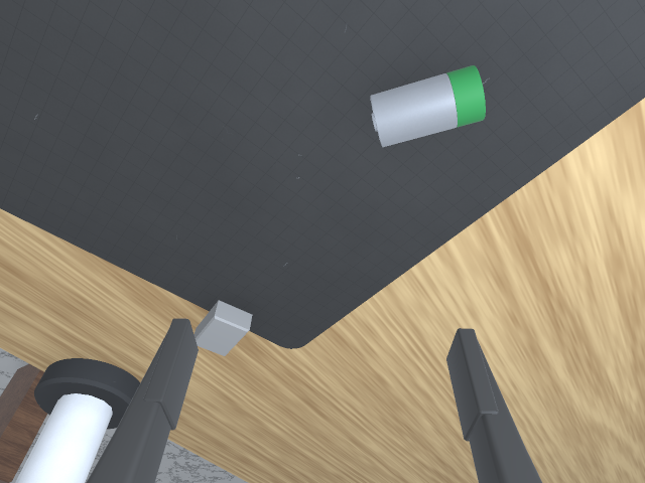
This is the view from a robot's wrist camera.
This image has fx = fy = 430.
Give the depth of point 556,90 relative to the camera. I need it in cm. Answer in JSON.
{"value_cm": 22}
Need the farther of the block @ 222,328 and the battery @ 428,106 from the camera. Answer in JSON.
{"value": "block"}
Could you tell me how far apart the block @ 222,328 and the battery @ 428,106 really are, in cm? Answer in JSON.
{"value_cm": 21}
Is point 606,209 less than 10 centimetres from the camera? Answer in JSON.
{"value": false}
